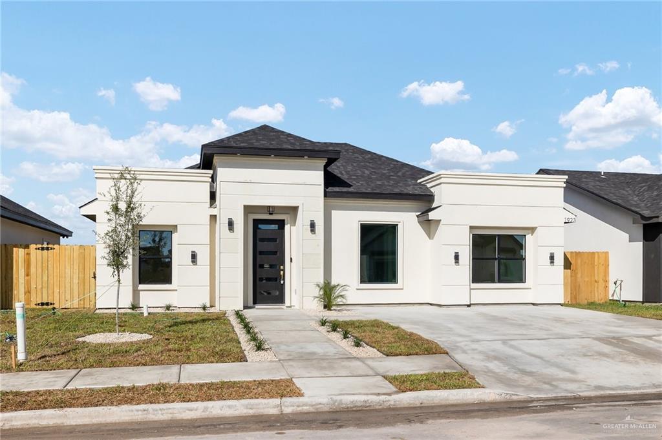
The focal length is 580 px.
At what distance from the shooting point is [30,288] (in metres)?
16.8

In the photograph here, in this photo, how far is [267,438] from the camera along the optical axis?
622cm

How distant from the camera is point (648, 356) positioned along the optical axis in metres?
10.4

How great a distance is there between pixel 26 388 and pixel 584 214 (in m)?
20.4

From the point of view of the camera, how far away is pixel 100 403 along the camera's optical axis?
23.2 feet

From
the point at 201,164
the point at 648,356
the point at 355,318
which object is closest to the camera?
the point at 648,356

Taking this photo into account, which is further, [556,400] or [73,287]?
[73,287]

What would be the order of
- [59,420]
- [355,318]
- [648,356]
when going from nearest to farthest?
[59,420], [648,356], [355,318]

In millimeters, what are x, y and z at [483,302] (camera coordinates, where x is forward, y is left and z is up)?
(17812, -4672, -2539)

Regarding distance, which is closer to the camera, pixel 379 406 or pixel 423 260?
pixel 379 406

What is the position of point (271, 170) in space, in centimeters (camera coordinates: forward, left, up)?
(1645, 168, 139)

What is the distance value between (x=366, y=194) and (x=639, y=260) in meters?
10.5

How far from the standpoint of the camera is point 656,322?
14.3 m

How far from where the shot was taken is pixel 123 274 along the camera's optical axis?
643 inches

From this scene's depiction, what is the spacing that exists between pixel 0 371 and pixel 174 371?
261 cm

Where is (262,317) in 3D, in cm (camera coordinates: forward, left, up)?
(1457, 173, -245)

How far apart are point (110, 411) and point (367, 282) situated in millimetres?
11423

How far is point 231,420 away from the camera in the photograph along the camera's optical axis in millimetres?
6906

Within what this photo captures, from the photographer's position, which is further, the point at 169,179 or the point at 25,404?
the point at 169,179

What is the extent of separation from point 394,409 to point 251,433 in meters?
2.00

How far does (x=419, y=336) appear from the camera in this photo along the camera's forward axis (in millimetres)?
11648

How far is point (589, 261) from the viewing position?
64.2 ft

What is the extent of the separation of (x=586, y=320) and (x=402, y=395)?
893cm
